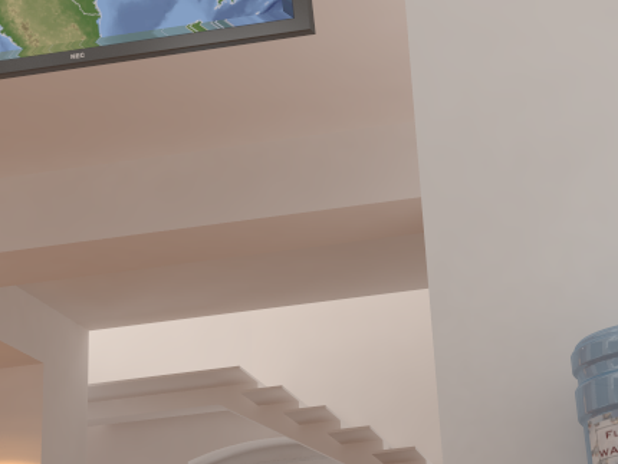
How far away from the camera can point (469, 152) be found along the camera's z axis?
345 cm

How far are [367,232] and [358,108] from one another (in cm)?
74

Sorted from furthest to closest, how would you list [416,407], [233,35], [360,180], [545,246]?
[416,407] → [360,180] → [233,35] → [545,246]

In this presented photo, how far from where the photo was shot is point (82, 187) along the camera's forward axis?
258 inches

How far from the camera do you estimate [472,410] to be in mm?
3221

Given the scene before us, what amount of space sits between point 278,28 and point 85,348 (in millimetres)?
5945

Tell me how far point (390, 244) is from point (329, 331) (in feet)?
7.82

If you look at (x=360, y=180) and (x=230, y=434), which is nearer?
(x=360, y=180)

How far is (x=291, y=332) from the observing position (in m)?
10.2

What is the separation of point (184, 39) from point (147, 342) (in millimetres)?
7035

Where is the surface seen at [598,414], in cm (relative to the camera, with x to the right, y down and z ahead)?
(64, 41, 278)

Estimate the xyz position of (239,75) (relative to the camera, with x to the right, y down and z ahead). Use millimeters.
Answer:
(-303, -693, 5712)

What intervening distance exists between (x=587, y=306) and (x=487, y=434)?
16.4 inches

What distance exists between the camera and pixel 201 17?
3.71 m

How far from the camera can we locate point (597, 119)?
11.1 ft

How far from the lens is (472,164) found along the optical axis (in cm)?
344

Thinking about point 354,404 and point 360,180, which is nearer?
point 360,180

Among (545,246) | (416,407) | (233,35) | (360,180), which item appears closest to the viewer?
(545,246)

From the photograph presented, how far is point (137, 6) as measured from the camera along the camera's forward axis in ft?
12.3

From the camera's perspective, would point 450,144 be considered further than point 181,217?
No

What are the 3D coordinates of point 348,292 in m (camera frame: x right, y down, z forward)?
(0.28, 0.41, 8.79)

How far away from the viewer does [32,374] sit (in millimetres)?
8545

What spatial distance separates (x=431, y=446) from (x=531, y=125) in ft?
21.4
